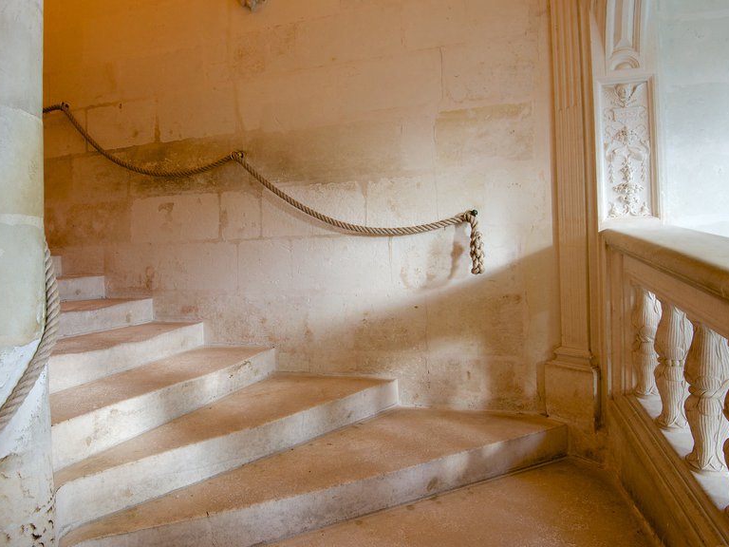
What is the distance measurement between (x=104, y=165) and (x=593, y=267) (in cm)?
294

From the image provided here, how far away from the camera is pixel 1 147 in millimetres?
1080

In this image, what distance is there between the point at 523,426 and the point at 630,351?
0.55 metres

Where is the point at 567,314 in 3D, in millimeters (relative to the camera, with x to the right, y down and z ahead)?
(949, 195, 2259)

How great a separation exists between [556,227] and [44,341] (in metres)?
2.10

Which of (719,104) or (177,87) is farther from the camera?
(177,87)

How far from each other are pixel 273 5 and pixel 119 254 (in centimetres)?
180

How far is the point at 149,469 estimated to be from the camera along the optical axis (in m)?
1.50

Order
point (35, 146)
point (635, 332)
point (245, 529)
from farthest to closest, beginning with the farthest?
point (635, 332)
point (245, 529)
point (35, 146)

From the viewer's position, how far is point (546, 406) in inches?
90.5

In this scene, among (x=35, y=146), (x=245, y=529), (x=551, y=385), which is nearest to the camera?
(x=35, y=146)

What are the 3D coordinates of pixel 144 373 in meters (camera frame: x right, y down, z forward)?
(-0.98, 0.44, 2.03)

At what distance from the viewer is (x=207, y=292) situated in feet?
9.08

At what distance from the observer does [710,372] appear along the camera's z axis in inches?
47.2

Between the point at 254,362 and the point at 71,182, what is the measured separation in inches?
74.0

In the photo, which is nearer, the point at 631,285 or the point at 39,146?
the point at 39,146

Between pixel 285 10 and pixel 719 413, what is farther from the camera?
pixel 285 10

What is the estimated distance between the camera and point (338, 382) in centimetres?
244

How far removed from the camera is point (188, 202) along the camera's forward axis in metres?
2.81

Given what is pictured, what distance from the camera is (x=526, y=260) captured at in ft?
7.65

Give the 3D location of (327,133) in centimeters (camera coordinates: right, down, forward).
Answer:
(-21, -78, 259)

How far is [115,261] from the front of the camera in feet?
9.69

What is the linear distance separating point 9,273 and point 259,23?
7.19 ft
